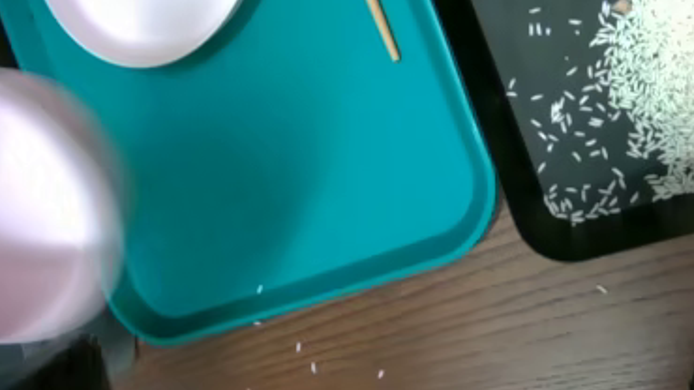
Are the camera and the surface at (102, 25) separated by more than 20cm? yes
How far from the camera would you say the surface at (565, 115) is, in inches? 12.2
